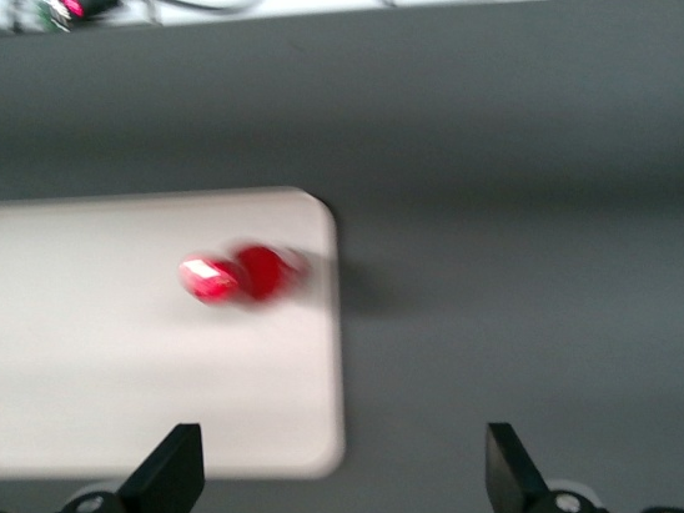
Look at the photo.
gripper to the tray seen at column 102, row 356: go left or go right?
My answer: left.
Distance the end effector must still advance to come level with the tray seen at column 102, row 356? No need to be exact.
The tray seen at column 102, row 356 is 31 centimeters ahead.
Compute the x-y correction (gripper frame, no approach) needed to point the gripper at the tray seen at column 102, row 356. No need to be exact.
It's 25 centimeters left and 7 centimeters down in the gripper's frame.
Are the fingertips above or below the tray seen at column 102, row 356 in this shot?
The fingertips appear below the tray seen at column 102, row 356 in the shot.
